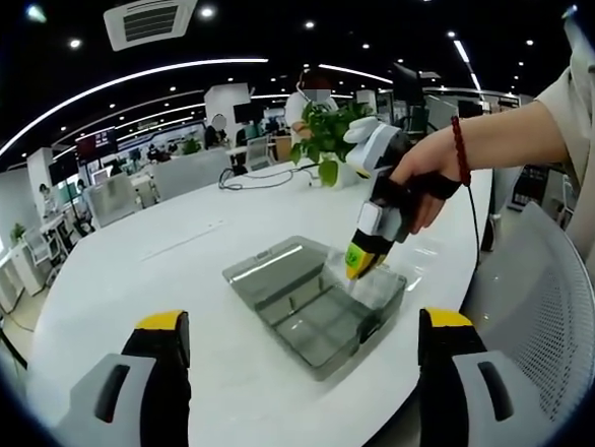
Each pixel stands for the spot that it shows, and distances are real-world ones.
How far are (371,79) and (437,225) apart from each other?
6038 mm

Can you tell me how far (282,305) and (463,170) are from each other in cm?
26.6

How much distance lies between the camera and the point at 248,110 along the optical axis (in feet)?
11.562

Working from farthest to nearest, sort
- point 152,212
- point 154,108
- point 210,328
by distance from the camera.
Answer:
point 154,108
point 152,212
point 210,328

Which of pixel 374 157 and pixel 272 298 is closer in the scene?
pixel 374 157

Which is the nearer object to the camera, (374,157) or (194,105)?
(374,157)

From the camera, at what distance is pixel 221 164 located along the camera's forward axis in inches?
47.27

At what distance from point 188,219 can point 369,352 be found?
0.669 m

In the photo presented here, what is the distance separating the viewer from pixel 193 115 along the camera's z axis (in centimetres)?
510.6

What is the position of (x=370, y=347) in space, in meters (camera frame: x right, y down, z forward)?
(0.084, 0.147, 0.211)

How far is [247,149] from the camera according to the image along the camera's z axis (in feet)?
9.286

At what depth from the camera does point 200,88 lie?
14.691 ft

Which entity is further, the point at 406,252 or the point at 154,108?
the point at 154,108

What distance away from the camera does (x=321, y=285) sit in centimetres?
30.9

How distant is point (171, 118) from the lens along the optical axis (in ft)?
15.888

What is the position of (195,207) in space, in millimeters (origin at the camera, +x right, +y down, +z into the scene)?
(-402, -60, 774)

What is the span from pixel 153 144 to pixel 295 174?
19.297ft

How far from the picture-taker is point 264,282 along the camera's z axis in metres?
0.308

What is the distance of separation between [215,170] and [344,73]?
5.330m

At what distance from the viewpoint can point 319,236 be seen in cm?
46.5

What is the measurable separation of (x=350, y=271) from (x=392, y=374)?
0.133m

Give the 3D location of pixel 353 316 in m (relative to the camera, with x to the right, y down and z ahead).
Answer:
(0.074, 0.124, 0.259)

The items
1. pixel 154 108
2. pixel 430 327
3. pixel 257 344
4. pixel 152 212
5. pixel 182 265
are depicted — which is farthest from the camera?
pixel 154 108
